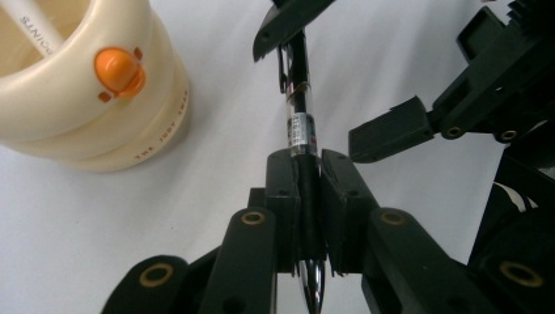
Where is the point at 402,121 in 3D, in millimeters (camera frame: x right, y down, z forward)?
(60, -18, 137)

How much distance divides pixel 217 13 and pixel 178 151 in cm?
11.3

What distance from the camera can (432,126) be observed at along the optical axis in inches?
5.05

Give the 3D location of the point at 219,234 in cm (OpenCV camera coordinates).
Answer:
(-3.8, 5.0, 18.2)

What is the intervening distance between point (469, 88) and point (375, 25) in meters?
0.13

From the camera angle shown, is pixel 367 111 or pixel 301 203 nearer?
pixel 301 203

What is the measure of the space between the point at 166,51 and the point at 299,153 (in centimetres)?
10.6

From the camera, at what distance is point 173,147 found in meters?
0.19

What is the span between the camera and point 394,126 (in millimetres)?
139

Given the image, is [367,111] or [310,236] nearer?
[310,236]

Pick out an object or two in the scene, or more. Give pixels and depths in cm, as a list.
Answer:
- black pen [299,110]: 10.0 cm

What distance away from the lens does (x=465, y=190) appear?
0.20 meters

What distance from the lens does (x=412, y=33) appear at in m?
0.22

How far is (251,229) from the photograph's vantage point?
66 mm

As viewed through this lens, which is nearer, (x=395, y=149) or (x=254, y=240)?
(x=254, y=240)

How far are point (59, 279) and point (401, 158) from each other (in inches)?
9.18

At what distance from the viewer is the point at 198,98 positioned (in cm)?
20.3

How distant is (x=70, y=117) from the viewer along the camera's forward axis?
0.11 metres
